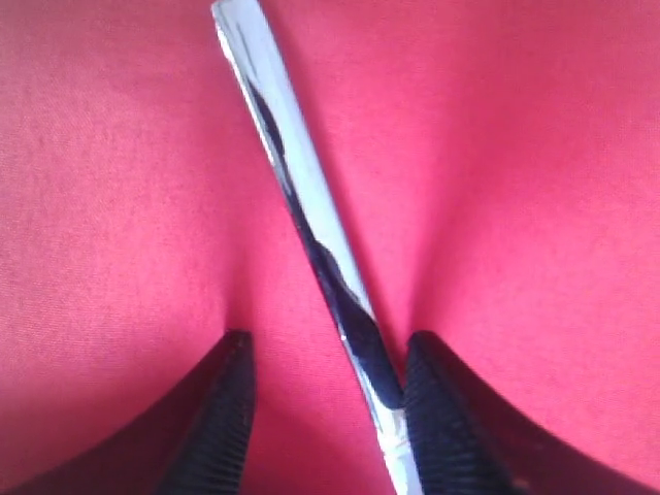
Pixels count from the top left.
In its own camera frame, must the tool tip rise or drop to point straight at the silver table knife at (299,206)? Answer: As shown by the wrist cam, the gripper reaches the silver table knife at (299,206) in aim by moving up.
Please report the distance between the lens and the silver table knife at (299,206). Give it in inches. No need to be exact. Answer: Seen from the camera, the silver table knife at (299,206) lies at a depth of 4 in.
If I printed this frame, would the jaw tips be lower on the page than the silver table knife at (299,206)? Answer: Yes.
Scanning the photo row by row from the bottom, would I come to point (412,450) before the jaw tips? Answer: Yes.
